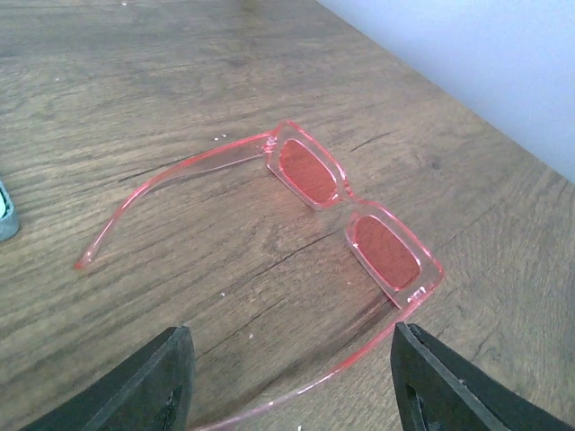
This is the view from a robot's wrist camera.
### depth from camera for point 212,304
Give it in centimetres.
19.0 cm from the camera.

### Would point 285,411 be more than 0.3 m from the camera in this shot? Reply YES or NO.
NO

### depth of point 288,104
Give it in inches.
It's 13.2 in away.

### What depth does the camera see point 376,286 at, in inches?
The camera is 9.0 in from point 376,286.

